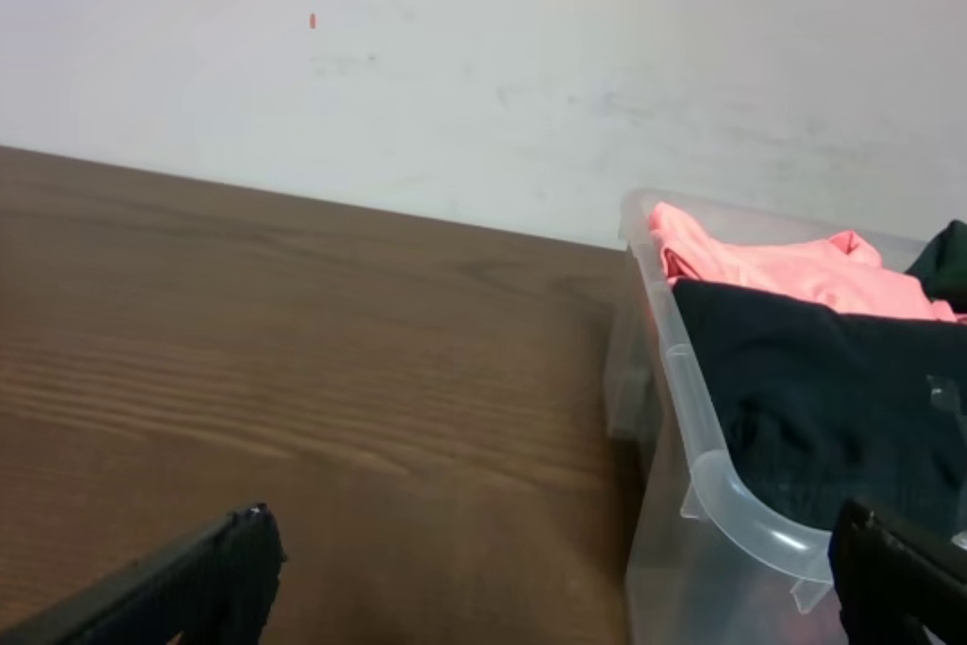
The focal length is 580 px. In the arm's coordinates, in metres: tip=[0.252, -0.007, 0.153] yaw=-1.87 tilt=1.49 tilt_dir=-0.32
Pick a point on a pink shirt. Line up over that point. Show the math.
Pink shirt: at (828, 271)
Where the gripper would land: below the picture
Offset right in the picture ≈ 0.167 m
Offset up in the picture ≈ 0.224 m
Picture right, in the arm's axes = (cos(yaw), sin(yaw)) = (cos(-1.87), sin(-1.87)) = (-0.295, -0.956)
Picture up, in the arm's axes = (-sin(yaw), cos(yaw)) = (0.956, -0.295)
Move = offset right × picture right + offset up × picture up = 0.167 × (-0.295, -0.956) + 0.224 × (0.956, -0.295) = (0.165, -0.226) m
New position = tip + move = (0.252, -0.007) + (0.165, -0.226) = (0.417, -0.233) m
Length of the move = √(0.165² + (-0.226)²) = 0.280 m
Lined up before moving (within 0.02 m)? 0.280 ≥ 0.02, so no
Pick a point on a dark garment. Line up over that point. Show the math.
Dark garment: at (838, 432)
Where the gripper would land: below the picture
Offset right in the picture ≈ 0.114 m
Offset up in the picture ≈ 0.089 m
Picture right, in the arm's axes = (cos(yaw), sin(yaw)) = (cos(-1.87), sin(-1.87)) = (-0.295, -0.956)
Picture up, in the arm's axes = (-sin(yaw), cos(yaw)) = (0.956, -0.295)
Move = offset right × picture right + offset up × picture up = 0.114 × (-0.295, -0.956) + 0.089 × (0.956, -0.295) = (0.051, -0.135) m
New position = tip + move = (0.252, -0.007) + (0.051, -0.135) = (0.303, -0.142) m
Length of the move = √(0.051² + (-0.135)²) = 0.144 m
Lined up before moving (within 0.02 m)? 0.144 ≥ 0.02, so no
